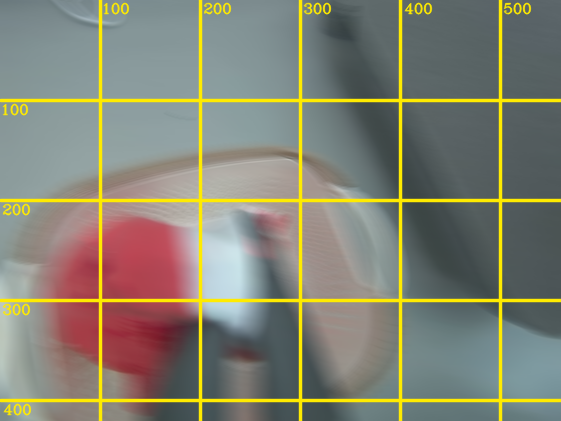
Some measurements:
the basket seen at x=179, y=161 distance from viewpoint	25.1 cm
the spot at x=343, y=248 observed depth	30.6 cm
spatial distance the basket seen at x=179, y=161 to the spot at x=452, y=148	32.6 cm
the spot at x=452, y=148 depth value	36.7 cm
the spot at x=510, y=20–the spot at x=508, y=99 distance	7.6 cm
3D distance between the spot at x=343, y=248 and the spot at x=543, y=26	27.7 cm
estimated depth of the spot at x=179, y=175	26.8 cm
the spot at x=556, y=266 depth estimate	30.0 cm
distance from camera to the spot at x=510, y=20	28.5 cm
